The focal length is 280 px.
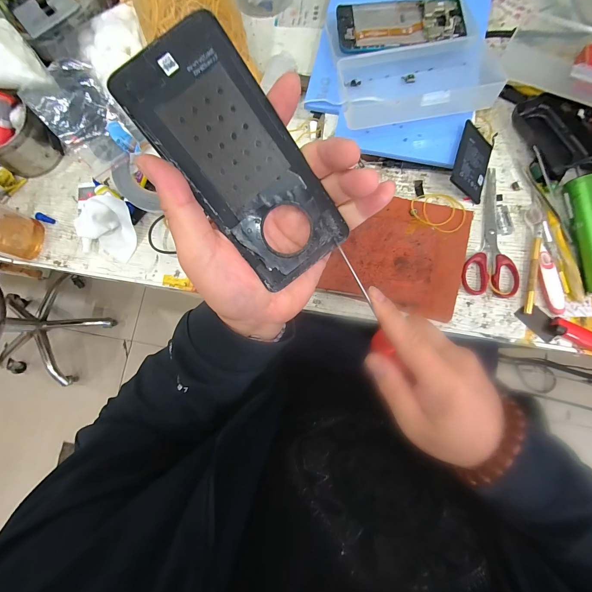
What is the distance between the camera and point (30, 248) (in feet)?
1.303

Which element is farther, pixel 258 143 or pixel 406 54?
pixel 406 54

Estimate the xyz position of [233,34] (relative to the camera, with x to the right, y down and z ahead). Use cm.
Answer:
(-8.1, -34.3, 37.1)

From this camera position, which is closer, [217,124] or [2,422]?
[217,124]

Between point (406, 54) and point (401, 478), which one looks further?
point (406, 54)

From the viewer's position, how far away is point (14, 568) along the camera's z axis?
0.528 ft

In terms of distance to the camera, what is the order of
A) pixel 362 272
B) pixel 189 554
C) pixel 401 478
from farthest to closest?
pixel 362 272
pixel 401 478
pixel 189 554

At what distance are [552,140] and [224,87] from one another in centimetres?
42.9

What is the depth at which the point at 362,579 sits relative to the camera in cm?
17.4

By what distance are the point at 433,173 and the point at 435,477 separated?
1.207 feet

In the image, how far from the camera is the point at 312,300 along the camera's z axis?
1.178 ft

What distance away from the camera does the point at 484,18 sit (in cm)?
37.3

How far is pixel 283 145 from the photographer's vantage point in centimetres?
18.1

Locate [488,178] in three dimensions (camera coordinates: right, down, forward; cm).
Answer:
(26.0, -15.8, 37.0)

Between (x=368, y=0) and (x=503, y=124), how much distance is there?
9.80 inches

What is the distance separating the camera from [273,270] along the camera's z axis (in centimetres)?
20.0

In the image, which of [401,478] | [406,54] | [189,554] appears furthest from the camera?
[406,54]

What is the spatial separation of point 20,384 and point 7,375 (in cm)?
6.7

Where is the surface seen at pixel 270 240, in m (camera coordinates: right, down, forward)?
(-0.019, -0.041, 0.208)

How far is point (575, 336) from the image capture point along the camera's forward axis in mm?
327

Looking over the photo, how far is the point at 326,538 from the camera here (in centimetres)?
18.9

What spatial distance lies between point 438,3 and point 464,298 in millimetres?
393

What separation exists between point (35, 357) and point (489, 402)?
1646mm
